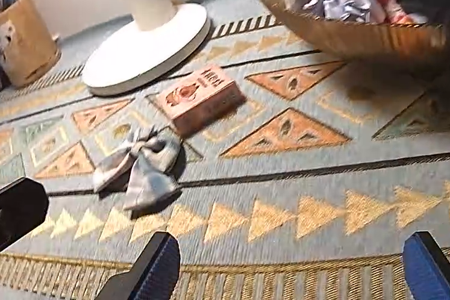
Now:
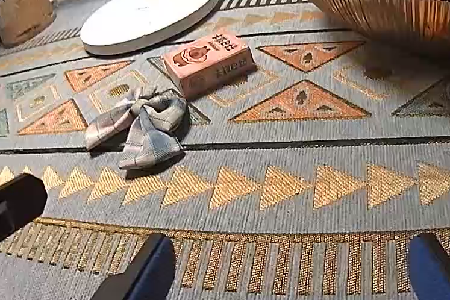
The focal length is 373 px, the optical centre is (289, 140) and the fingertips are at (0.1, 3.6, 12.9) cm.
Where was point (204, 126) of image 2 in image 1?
[197, 163]
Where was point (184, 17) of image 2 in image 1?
[176, 51]
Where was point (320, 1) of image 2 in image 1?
[295, 30]
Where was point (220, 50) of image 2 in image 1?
[208, 86]
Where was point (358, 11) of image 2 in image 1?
[328, 40]
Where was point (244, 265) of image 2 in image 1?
[235, 294]
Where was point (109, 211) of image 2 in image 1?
[118, 249]
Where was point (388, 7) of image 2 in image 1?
[356, 35]
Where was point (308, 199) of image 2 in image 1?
[291, 229]
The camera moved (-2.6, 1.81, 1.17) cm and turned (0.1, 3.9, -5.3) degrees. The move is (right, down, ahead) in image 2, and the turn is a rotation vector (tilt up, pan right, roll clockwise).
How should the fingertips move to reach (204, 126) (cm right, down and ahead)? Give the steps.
In image 1: (197, 163)
Lens distortion: small
With the camera's turn undone = (197, 163) rotated by (-0.1, -3.9, 5.3) degrees = (168, 154)
Shift in x = 168 - 204 = -36 px
Pixels from centre = 168 - 289 = -121 px
Depth = (focal length × move right - pixels from centre × move ahead) / shift = (373 × (-2.6) - (-121) × 1.17) / (-36) = (-969.8 - (-141.57)) / (-36) = -828.23 / (-36) = 23.0 cm
Right of the camera ≈ -5.4 cm
Down from the camera ≈ -0.9 cm
From the fingertips = (right, down, depth) - fingertips = (-5.4, -0.9, 23.0) - (0.1, 3.6, 12.9) = (-5.5, -4.5, 10.1) cm
Would closing now pinch that exact spot? no
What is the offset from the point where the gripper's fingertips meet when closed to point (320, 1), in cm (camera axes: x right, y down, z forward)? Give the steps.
In image 1: (295, 30)
Lens distortion: small
With the camera's turn undone = (295, 30) rotated by (-0.1, -3.9, 5.3) degrees = (280, 31)
Shift in x = 280 - 320 = -40 px
Pixels from centre = 280 - 289 = -9 px
Depth = (focal length × move right - pixels from centre × move ahead) / shift = (373 × (-2.6) - (-9) × 1.17) / (-40) = (-969.8 - (-10.53)) / (-40) = -959.27 / (-40) = 24.0 cm
Right of the camera ≈ 2.1 cm
Down from the camera ≈ -9.5 cm
From the fingertips = (right, down, depth) - fingertips = (2.1, -9.5, 24.0) - (0.1, 3.6, 12.9) = (2.0, -13.1, 11.1) cm
Would closing now pinch that exact spot? no
